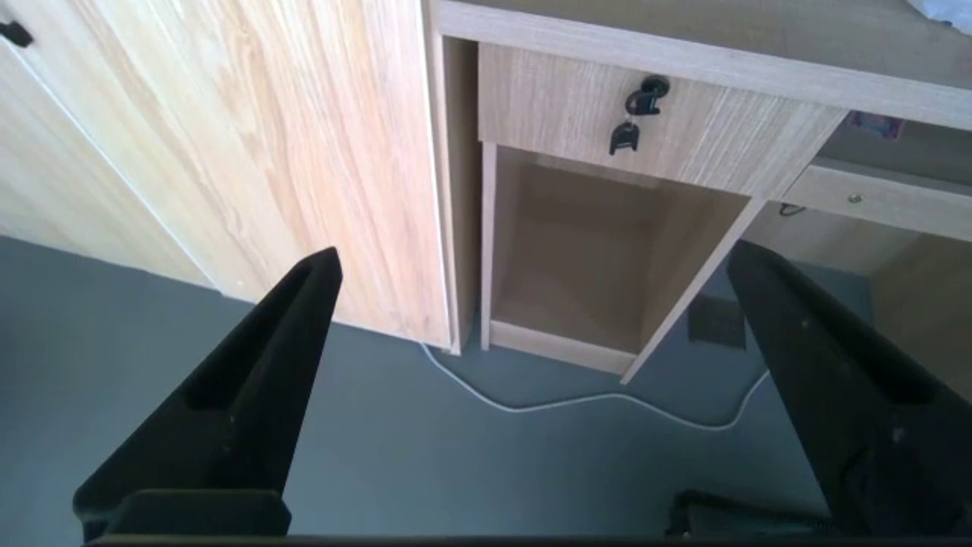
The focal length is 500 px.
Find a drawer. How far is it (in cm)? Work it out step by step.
Position in the image: (731, 139)
Edges: (480, 93), (813, 154)
Size in the image = √((813 - 480)² + (154 - 93)²) = 339 px
True size ≈ 30.1 cm
Distance from the camera = focal length · true size / size in the image = 500 · 30.1 / 339 = 44.4 cm
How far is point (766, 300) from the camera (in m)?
0.114
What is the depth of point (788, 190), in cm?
47.9
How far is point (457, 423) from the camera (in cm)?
94.6
